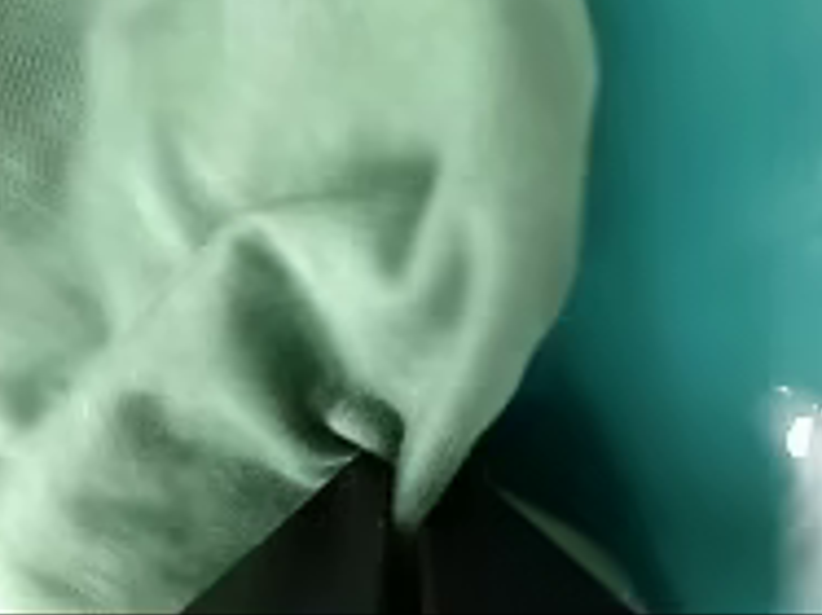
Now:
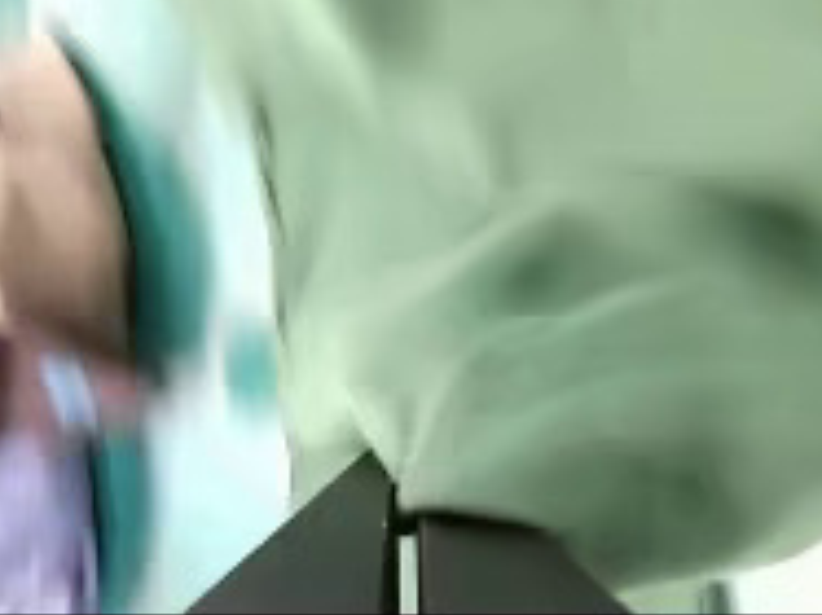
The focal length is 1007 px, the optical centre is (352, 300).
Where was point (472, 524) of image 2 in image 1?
on the gripper
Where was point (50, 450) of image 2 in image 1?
out of view
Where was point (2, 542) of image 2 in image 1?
out of view
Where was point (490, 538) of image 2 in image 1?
on the gripper
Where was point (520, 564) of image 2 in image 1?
on the gripper
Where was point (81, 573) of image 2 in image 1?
out of view
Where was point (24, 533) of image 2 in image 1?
out of view
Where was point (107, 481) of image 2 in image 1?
out of view
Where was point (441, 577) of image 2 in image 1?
on the gripper
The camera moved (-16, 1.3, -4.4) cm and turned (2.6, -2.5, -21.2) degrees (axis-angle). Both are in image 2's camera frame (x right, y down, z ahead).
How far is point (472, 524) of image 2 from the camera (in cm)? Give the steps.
Same point in image 1: it moves with the camera, so can't triangulate
Depth ≈ 12.9 cm
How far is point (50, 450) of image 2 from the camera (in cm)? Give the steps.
Same point in image 1: out of view, so can't triangulate
Depth ≈ 58.9 cm
